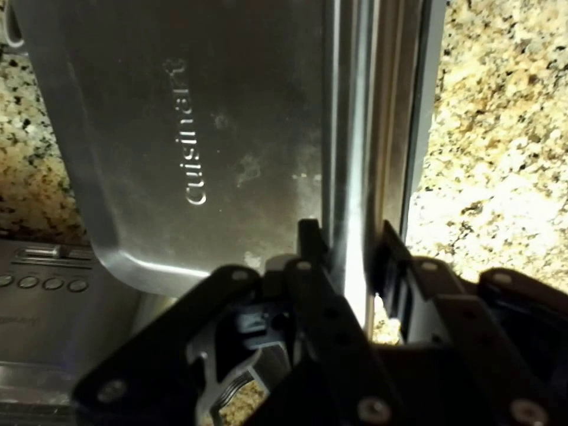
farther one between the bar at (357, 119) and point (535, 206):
point (535, 206)
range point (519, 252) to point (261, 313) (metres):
0.523
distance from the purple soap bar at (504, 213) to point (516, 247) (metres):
No purple soap bar in this image.
